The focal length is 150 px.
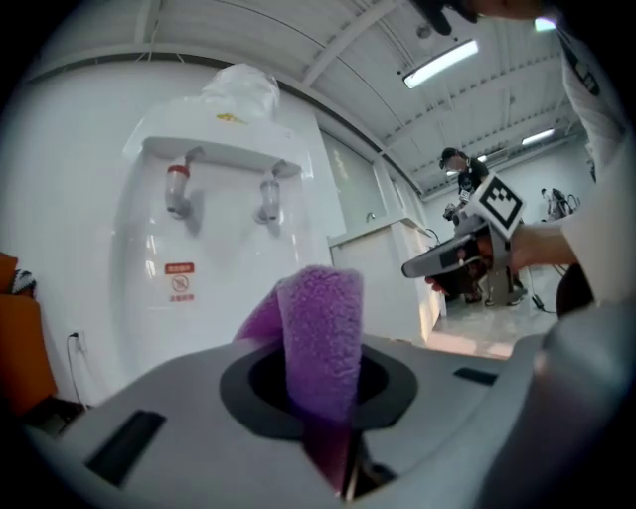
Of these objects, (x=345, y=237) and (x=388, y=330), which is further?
(x=345, y=237)

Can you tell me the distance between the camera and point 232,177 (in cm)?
19.4

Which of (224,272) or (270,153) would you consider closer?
(224,272)

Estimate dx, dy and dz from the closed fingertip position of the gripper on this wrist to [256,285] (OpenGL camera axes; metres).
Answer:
(-0.084, 0.013, -0.074)

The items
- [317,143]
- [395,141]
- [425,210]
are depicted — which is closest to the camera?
[317,143]

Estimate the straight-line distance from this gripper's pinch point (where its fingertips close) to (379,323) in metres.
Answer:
0.754

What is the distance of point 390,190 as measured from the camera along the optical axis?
2.289 m

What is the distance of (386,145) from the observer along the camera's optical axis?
7.665ft

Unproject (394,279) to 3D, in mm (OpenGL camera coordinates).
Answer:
(373, -120, -666)

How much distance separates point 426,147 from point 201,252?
4162 millimetres

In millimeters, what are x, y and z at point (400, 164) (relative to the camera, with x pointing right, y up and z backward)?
(1921, 2049, -2831)

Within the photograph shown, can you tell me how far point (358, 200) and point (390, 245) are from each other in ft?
3.949

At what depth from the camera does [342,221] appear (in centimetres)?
113.2

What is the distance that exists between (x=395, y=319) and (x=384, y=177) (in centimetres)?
256.1

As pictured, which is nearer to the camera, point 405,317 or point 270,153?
point 270,153

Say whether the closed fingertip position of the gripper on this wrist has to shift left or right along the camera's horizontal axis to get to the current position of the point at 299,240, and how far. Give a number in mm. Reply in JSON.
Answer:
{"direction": "left", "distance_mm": 34}

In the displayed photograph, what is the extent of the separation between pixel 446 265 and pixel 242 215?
0.919ft

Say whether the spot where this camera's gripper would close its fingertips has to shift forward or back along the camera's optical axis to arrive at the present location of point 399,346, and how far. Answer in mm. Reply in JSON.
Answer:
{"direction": "back", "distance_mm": 42}

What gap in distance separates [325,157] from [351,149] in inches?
51.30

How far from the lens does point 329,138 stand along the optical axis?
1791 mm

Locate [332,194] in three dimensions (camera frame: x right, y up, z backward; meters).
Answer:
(0.130, 0.486, -1.151)

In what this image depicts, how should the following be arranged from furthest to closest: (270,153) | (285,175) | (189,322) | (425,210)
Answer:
(425,210) > (285,175) > (270,153) > (189,322)

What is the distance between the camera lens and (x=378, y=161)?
247.0 cm

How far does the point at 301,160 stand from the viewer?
9.58 inches

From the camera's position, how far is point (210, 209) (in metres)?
0.168

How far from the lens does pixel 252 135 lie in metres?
0.189

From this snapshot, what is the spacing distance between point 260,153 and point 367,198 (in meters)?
1.957
